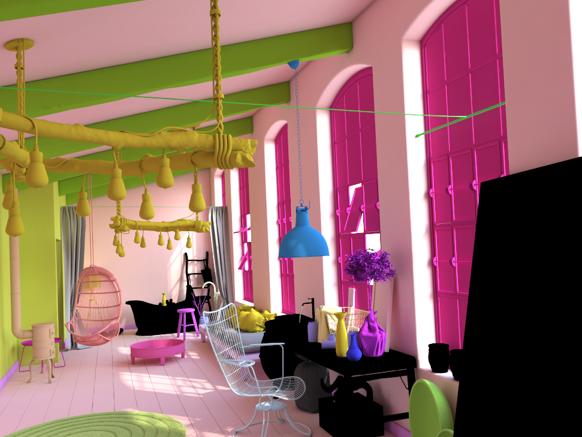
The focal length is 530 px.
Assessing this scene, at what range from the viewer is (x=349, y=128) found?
625 centimetres

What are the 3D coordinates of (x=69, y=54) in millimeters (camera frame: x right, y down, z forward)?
(-1758, -1298, 4257)

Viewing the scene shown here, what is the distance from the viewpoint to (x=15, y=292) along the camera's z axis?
762cm

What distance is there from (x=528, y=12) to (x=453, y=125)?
1.20m

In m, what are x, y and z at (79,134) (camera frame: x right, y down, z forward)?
(-1.07, -0.42, 2.71)

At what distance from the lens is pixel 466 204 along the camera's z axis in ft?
13.9

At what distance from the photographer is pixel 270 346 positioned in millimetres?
6594

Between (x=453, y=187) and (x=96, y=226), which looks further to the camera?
(x=96, y=226)

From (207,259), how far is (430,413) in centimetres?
948

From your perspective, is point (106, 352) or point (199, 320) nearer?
point (106, 352)

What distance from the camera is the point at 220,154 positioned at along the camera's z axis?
10.1 feet

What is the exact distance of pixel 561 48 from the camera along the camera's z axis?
10.1 feet

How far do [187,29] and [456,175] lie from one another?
8.30 ft

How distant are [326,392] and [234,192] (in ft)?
21.2

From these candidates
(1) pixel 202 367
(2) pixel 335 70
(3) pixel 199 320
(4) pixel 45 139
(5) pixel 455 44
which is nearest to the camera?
(5) pixel 455 44

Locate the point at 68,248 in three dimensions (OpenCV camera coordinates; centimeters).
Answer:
(-438, 60, 1046)

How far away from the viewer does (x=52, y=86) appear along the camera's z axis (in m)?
4.62

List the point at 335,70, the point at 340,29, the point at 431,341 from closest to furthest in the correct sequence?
the point at 431,341
the point at 340,29
the point at 335,70

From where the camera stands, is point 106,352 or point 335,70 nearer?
point 335,70

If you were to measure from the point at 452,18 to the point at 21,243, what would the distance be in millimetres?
7743

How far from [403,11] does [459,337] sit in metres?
2.82

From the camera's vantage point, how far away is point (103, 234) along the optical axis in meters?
12.5

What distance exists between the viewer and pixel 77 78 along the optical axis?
15.4ft
